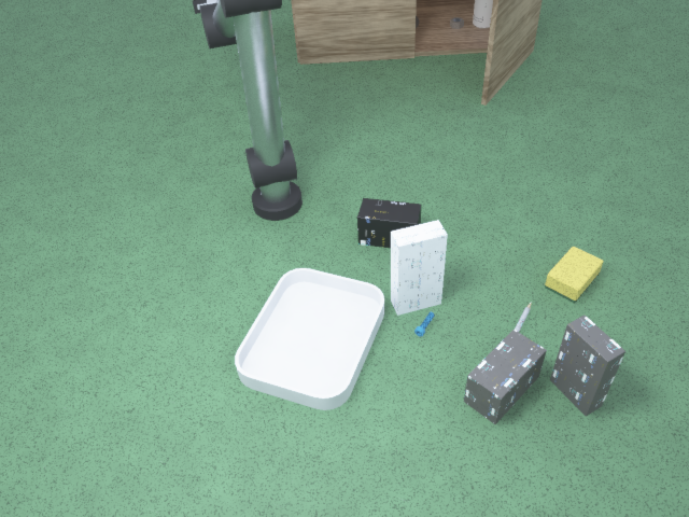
In this image, the depth of the sponge at (574, 274) is roughly 1.25 m.
The camera sees the box at (384, 220) at a depth of 1.33 m.
The camera's distance to the spot at pixel (315, 225) comes out to 1.45 m.
The distance from the camera to the spot at pixel (238, 32) is 1.12 m.
For the spot at pixel (567, 5) versus the spot at pixel (340, 291), the deeper object is the spot at pixel (567, 5).
Comparing how far the spot at pixel (317, 240) and the spot at pixel (465, 508) are from the camera, the nearer is the spot at pixel (465, 508).
